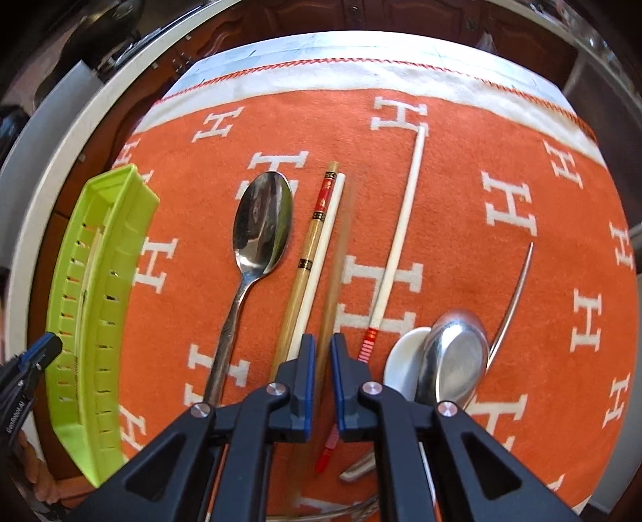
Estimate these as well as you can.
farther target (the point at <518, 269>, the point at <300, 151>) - the point at <300, 151>
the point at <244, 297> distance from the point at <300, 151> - 11 centimetres
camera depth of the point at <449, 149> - 15 centimetres
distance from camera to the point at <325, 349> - 13 centimetres
